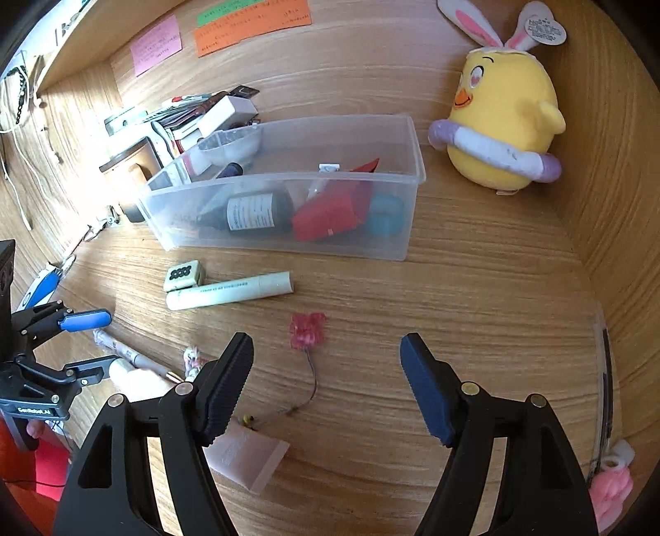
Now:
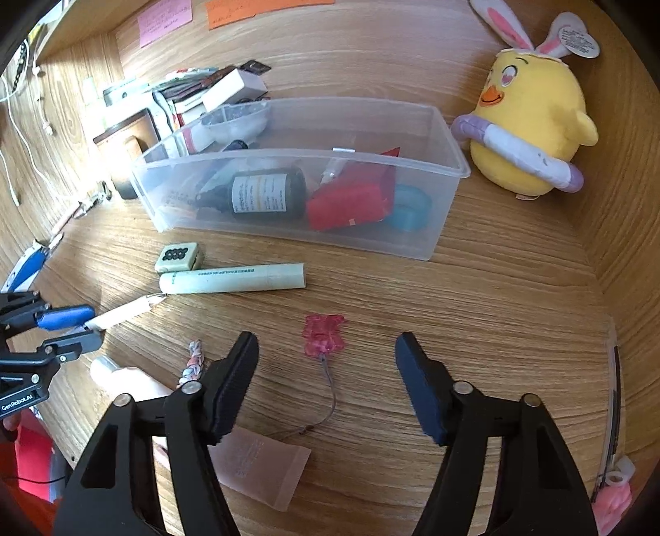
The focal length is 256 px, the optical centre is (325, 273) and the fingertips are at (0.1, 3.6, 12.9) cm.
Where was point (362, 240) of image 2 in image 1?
[343, 247]
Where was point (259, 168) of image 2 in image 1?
[250, 189]
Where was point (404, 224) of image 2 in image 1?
[381, 230]
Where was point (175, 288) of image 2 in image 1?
[180, 304]
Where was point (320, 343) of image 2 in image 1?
[304, 337]
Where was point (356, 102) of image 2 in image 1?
[337, 120]
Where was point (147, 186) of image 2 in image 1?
[153, 210]
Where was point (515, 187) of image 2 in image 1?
[493, 184]
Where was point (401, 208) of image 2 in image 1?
[379, 216]
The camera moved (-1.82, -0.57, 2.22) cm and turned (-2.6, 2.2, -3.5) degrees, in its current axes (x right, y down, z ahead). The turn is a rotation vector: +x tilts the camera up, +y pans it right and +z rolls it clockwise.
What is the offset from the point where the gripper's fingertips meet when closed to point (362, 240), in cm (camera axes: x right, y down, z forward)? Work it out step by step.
Match in image 1: (343, 247)
Lens distortion: small
Without the rotation = (343, 247) rotated by (2.6, -2.2, 3.5) degrees = (335, 236)
Shift in x = 335 − 362 = -27 px
Pixels from centre = 335 − 325 = 10 px
Depth = (focal length × move right − pixels from centre × move ahead) ÷ shift = (256 × (-1.82) − 10 × 2.22) ÷ (-27) = (-465.92 − 22.2) ÷ (-27) = -488.12 ÷ (-27) = 18.1 cm
Right of the camera = (x − centre x) × depth ÷ focal length = (362 − 325) × 18.1 ÷ 256 = 2.6 cm
Down from the camera = (y − centre y) × depth ÷ focal length = (240 − 273) × 18.1 ÷ 256 = -2.3 cm
From the fingertips = (right, down, depth) − fingertips = (2.6, -2.3, 18.1) − (0.1, 3.6, 12.9) = (2.5, -5.9, 5.2) cm
Between the fingers? no
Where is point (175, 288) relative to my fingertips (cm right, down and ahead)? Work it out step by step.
Match in image 1: (180, 304)
Lens distortion: too large to triangulate
Depth ≈ 15.6 cm
Right of the camera ≈ -10.5 cm
Down from the camera ≈ 1.1 cm
From the fingertips = (right, down, depth) − fingertips = (-10.5, 1.1, 15.6) − (0.1, 3.6, 12.9) = (-10.6, -2.5, 2.7) cm
Between the fingers? no
